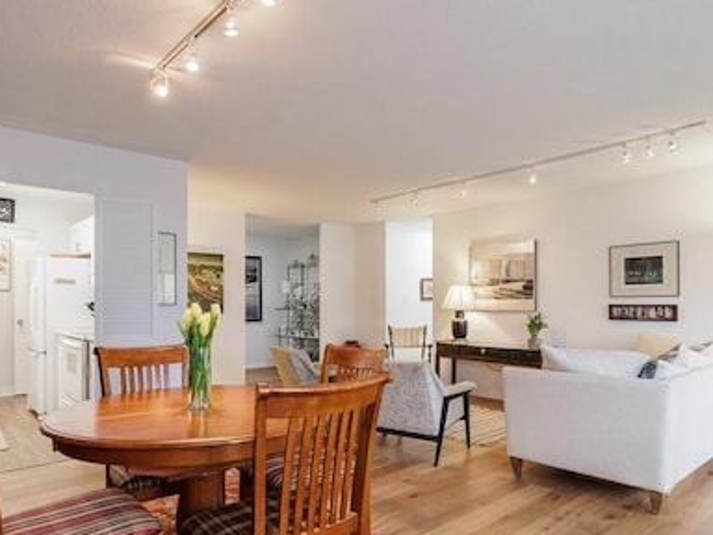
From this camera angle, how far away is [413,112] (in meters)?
3.43

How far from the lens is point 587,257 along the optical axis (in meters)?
5.51

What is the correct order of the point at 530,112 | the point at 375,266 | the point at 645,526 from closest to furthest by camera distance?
1. the point at 645,526
2. the point at 530,112
3. the point at 375,266

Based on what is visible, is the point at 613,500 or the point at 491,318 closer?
the point at 613,500

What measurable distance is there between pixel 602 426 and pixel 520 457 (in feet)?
2.02

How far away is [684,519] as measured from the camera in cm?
271

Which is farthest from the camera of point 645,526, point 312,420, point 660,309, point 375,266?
point 375,266

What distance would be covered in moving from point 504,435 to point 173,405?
328 cm

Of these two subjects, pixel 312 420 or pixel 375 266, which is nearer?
pixel 312 420

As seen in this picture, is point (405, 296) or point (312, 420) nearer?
point (312, 420)

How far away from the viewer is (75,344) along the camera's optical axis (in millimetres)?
4781

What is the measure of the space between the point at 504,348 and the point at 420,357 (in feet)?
6.98

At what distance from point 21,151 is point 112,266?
3.26ft

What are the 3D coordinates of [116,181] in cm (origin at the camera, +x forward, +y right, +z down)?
(427, -193, -67)

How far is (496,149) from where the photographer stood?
4.25 meters

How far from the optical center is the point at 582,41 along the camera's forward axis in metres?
2.52

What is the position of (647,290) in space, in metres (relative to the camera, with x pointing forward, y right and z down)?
(5.01, 2.81, 0.24)

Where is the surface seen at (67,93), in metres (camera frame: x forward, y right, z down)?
(3.15, -1.68, -1.00)

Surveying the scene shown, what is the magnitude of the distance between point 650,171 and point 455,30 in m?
3.39

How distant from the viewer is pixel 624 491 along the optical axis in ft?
10.2

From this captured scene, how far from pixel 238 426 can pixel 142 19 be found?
5.89ft

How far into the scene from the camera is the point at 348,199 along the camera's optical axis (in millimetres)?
6243

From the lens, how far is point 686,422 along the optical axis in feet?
9.65
